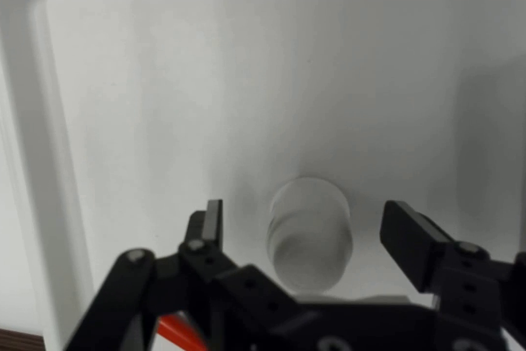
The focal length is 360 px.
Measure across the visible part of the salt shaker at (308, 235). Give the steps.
True size ≈ 3.5 cm
Endpoints: (267, 235), (351, 235)
Size in the image = 351 - 267 = 84 px
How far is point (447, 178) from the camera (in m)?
0.193
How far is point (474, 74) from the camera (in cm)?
17.8
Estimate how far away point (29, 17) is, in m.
0.220
